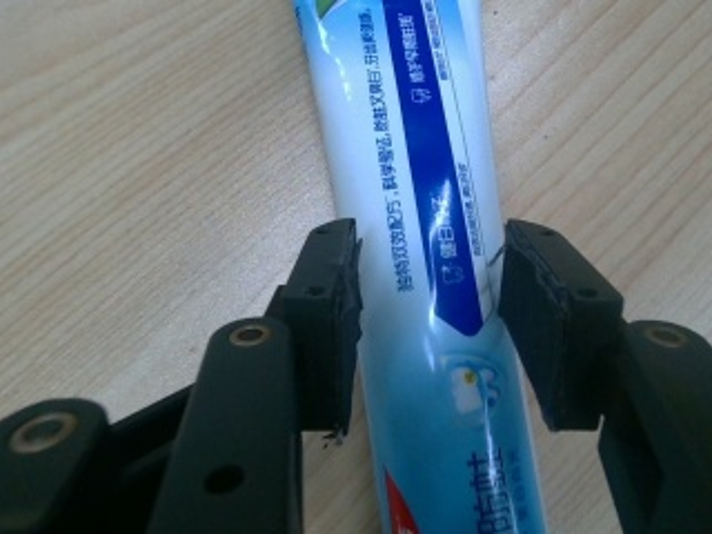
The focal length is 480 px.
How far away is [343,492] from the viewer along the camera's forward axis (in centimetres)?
13.2

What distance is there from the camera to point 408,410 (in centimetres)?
10.0

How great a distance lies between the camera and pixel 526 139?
0.465ft

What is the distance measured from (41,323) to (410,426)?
0.353 ft

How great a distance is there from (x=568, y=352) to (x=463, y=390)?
28 mm

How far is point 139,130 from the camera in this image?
14.7 cm

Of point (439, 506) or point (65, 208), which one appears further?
point (65, 208)

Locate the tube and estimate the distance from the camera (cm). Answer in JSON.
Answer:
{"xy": [419, 134], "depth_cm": 10.6}

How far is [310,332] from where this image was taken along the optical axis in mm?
78

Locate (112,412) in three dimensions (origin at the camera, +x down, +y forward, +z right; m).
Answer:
(0.040, 0.136, -0.066)

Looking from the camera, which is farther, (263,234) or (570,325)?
(263,234)

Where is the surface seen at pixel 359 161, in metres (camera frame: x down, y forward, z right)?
(-0.024, 0.111, 0.001)

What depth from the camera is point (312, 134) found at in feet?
0.48

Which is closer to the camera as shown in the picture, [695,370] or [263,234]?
[695,370]

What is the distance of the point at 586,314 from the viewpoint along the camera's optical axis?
0.07 metres

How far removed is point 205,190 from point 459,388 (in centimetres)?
9.3

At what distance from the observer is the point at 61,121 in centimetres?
14.9

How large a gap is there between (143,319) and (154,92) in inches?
2.66
